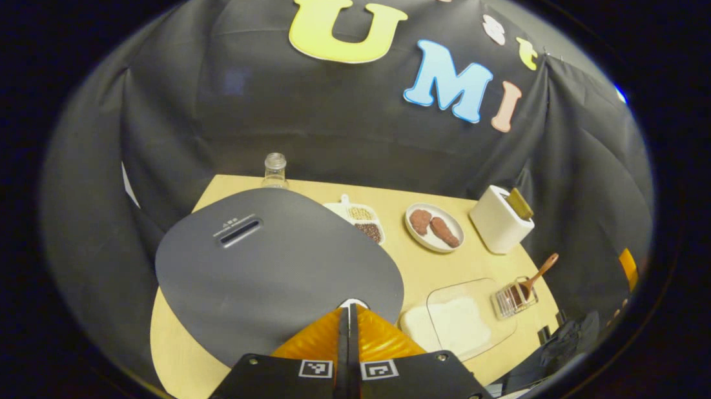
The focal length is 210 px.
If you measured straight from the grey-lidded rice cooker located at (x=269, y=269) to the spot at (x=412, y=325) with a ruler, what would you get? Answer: Approximately 29.3 centimetres
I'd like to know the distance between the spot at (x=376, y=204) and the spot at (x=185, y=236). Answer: Approximately 57.5 centimetres
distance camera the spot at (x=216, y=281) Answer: Approximately 14.2 centimetres
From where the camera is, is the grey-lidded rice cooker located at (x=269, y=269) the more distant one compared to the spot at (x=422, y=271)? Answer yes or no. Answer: No
